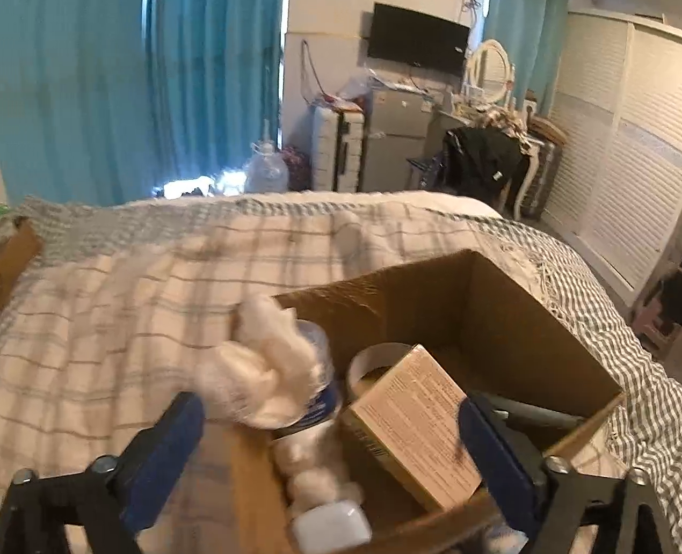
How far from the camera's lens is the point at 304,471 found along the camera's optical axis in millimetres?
189

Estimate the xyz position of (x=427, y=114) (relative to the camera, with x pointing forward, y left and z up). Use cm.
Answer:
(198.1, -58.2, 109.5)

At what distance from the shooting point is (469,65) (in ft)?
6.52

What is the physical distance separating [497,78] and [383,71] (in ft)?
3.05

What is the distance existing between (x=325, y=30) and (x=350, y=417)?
2.42m

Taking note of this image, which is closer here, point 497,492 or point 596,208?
point 497,492

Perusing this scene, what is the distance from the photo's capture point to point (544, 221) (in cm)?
251.0

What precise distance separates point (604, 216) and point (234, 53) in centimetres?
289.7

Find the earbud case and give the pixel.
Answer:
(331, 526)

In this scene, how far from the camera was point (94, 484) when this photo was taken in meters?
0.05

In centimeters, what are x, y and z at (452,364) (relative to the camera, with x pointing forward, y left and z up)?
(30.6, -11.1, -8.5)

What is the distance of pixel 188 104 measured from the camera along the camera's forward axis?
1960 millimetres

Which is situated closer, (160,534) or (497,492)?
(497,492)

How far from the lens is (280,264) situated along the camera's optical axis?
0.41 metres

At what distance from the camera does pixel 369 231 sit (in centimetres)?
43.3

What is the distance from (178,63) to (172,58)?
63 millimetres

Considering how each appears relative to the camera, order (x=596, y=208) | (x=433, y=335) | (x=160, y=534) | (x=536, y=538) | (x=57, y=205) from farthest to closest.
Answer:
(x=596, y=208) → (x=57, y=205) → (x=433, y=335) → (x=160, y=534) → (x=536, y=538)

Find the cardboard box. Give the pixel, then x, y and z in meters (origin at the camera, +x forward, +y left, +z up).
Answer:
(546, 328), at (0.203, -0.148, -0.034)

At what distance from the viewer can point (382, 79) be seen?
198.7 cm
